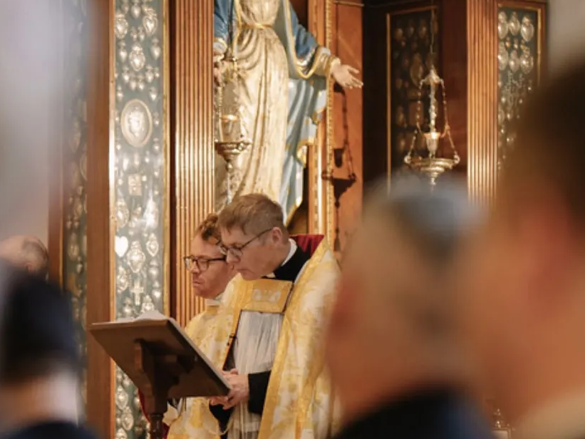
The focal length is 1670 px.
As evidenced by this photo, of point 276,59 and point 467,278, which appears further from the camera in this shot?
point 276,59

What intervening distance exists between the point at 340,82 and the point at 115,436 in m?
3.25

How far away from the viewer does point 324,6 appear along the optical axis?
38.7 ft

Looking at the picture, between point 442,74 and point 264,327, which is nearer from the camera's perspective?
point 264,327

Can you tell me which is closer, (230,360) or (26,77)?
(26,77)

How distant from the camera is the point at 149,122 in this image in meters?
9.82

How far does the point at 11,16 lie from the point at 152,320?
17.0 ft

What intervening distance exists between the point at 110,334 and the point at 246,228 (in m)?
0.96

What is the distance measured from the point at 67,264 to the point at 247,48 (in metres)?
2.05

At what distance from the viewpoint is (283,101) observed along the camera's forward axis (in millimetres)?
11182

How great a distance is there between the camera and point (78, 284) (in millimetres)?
9685

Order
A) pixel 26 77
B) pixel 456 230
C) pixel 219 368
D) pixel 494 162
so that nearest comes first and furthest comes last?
pixel 26 77 < pixel 456 230 < pixel 219 368 < pixel 494 162

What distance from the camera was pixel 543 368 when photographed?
147cm

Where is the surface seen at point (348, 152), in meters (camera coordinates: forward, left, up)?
(12.00, -0.40, 0.48)

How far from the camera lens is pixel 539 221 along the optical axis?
1.48m

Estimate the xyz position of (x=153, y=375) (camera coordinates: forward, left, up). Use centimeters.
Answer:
(654, 55, -61)

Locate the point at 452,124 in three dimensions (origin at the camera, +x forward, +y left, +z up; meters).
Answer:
(11.76, -1.12, 0.67)

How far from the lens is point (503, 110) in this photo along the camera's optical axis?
11.9 m

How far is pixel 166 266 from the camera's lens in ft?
32.1

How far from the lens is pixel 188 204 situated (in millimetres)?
9894

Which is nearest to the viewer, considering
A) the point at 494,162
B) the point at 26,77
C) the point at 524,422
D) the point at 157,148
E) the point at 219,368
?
the point at 26,77

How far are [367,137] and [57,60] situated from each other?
1095 centimetres

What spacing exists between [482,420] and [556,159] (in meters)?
1.07
